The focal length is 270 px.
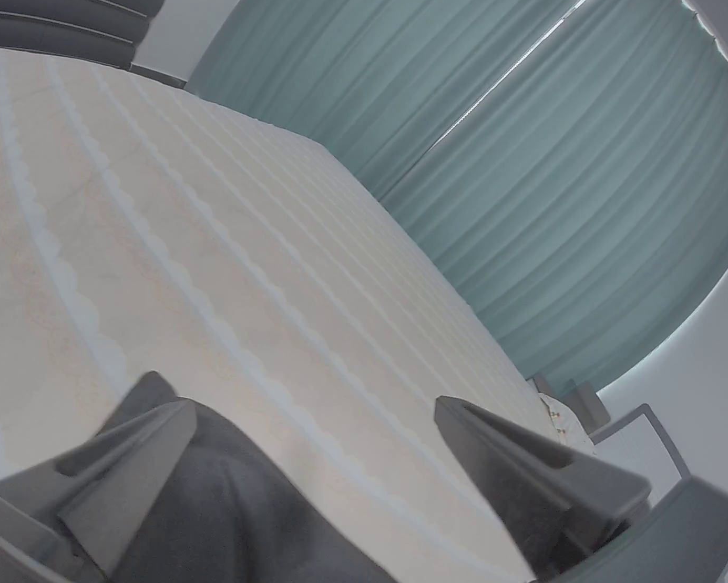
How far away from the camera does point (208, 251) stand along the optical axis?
21.1 cm

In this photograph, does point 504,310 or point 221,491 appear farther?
point 504,310

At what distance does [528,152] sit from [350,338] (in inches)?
52.88

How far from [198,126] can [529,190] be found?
4.484 feet

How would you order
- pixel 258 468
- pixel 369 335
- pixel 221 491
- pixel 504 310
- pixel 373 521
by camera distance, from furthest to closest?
pixel 504 310, pixel 369 335, pixel 373 521, pixel 258 468, pixel 221 491

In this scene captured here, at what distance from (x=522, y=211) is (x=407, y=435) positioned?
51.34 inches

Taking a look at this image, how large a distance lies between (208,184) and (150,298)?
186mm

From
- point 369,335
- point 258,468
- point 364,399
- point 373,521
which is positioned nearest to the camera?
point 258,468

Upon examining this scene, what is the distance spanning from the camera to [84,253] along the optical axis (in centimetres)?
11.7

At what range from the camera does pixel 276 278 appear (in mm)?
265

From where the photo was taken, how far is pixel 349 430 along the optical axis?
0.697ft

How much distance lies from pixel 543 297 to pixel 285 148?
1.386 m

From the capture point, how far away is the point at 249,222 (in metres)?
0.285

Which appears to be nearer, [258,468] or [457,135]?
[258,468]

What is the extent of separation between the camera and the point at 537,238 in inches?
48.72

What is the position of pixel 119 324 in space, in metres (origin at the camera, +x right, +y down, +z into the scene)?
(-0.139, 0.022, 0.118)

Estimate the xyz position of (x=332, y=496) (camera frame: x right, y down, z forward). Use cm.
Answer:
(-1.6, 14.1, 16.2)

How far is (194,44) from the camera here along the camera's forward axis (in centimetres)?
113.9

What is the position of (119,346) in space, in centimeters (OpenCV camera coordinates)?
(-13.3, 3.3, 11.2)

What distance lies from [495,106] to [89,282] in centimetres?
153.0

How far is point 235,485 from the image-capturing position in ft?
0.382

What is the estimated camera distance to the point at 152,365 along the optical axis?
0.123 metres

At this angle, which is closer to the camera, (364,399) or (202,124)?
(364,399)
